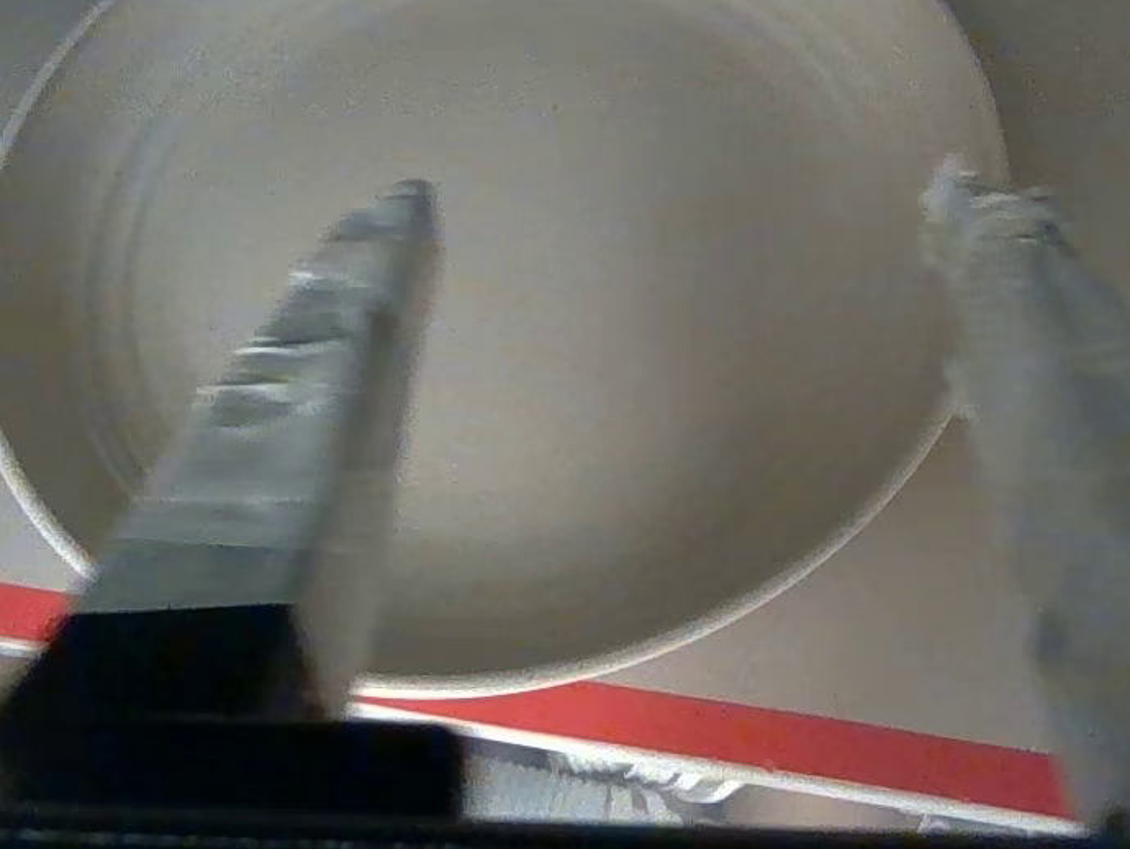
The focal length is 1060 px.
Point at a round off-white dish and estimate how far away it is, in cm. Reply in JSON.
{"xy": [562, 17], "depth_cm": 25.8}
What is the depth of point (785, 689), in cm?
17.9
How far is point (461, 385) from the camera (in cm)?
21.2
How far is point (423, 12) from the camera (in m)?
0.26
